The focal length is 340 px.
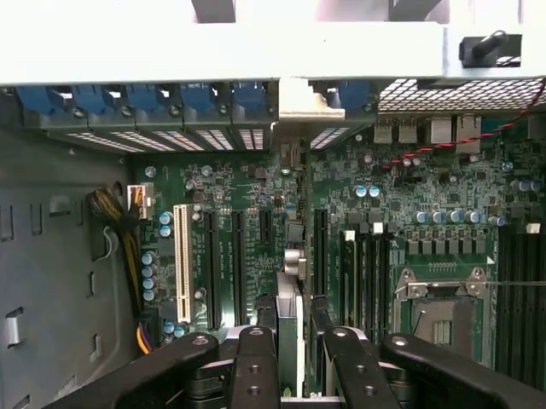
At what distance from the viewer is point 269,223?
24.1cm

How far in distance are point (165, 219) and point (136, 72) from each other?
15.6 centimetres

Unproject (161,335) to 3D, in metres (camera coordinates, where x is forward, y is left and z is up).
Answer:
(0.250, 0.083, -0.095)

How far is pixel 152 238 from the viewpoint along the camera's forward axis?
0.820ft

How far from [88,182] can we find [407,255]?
22.4cm

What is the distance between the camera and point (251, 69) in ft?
0.33

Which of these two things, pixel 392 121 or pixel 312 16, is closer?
pixel 392 121

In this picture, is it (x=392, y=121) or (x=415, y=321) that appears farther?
(x=415, y=321)

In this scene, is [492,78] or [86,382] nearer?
[492,78]

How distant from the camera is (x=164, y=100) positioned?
5.33 inches

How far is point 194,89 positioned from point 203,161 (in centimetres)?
12.5

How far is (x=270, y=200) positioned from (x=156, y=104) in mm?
132

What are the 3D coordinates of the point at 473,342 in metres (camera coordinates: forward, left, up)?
(0.259, -0.156, -0.105)

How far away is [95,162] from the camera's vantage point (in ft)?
0.66

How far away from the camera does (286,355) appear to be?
0.412 ft

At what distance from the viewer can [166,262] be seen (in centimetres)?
25.1

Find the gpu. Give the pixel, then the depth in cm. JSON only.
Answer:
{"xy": [290, 327], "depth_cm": 12.9}

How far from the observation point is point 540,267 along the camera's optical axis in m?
0.26
